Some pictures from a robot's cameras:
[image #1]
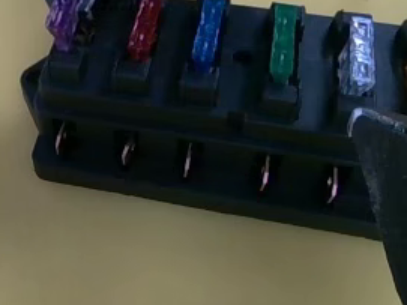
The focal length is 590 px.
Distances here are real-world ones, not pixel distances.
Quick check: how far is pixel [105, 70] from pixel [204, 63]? Approximately 23 mm.
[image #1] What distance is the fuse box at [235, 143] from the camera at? About 137 mm from the camera.
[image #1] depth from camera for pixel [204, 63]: 132 mm.
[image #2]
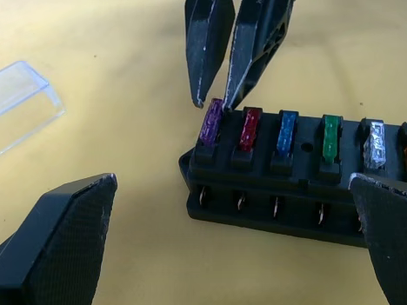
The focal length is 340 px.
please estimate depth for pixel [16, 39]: 260 mm.
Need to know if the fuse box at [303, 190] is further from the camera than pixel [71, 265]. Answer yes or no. Yes
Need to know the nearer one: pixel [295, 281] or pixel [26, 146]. The nearer one is pixel [295, 281].
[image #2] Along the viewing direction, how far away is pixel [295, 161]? 139 mm from the camera.
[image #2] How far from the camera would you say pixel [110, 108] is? Roughly 204 mm.
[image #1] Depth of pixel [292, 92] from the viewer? Close to 133 mm.
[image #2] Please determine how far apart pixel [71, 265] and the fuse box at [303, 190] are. It's about 94 mm.
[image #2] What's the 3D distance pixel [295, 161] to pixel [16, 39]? About 236 mm.
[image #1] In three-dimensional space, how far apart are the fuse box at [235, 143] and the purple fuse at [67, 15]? Roughly 47 mm in a straight line.
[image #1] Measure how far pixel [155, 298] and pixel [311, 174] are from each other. Approximately 47 mm.
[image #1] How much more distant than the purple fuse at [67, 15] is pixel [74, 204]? Around 24 mm, I think.
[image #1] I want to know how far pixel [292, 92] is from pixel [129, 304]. About 60 mm apart.
